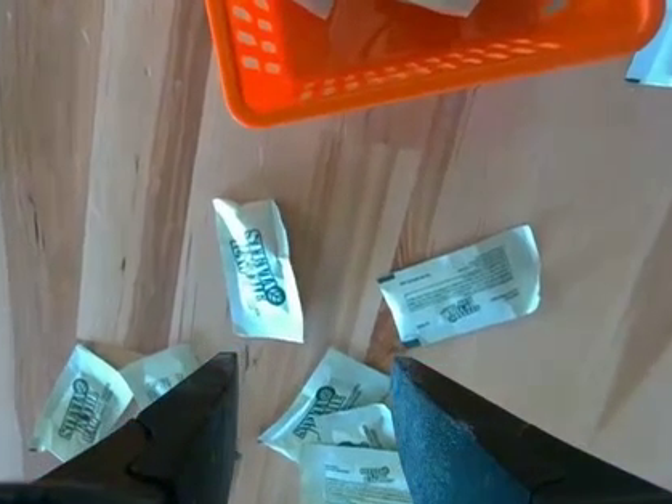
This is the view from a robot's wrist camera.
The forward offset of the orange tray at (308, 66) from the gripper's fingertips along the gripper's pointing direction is 0.11 m.
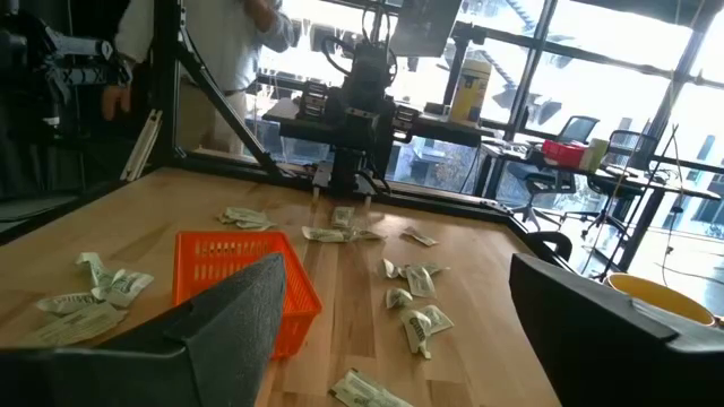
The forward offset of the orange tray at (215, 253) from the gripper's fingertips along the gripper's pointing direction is 0.25 m.
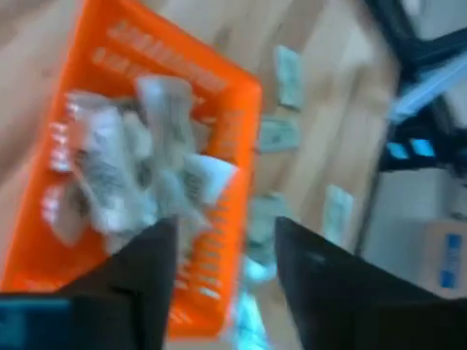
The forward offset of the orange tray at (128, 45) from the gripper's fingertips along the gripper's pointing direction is 0.09 m.
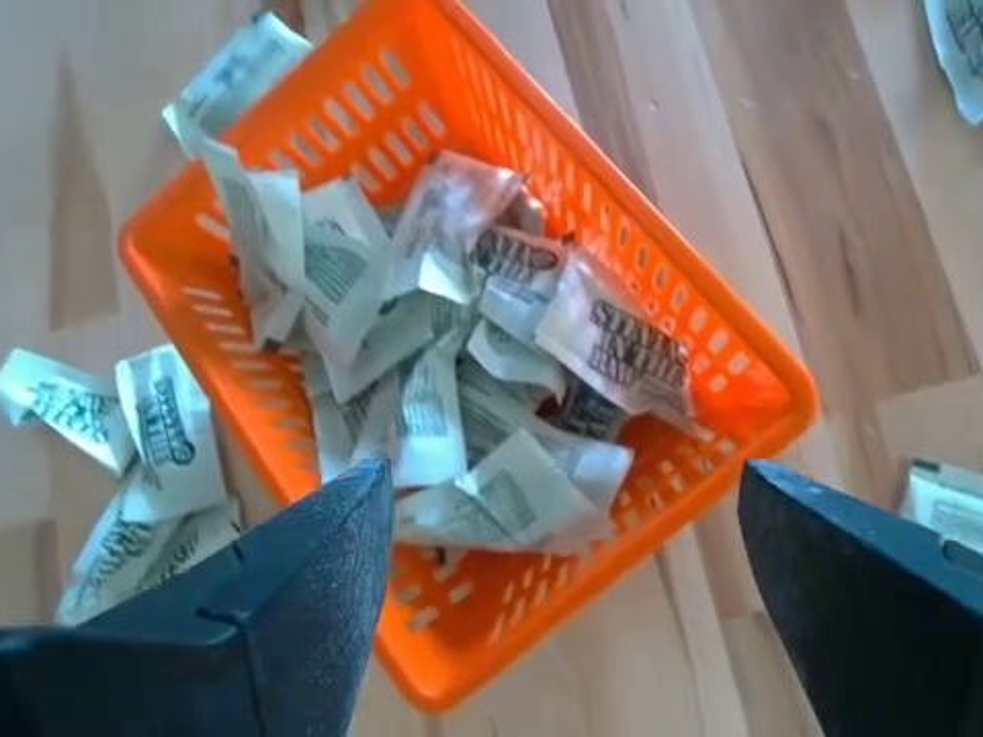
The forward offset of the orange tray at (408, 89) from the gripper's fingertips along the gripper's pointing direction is 0.11 m.
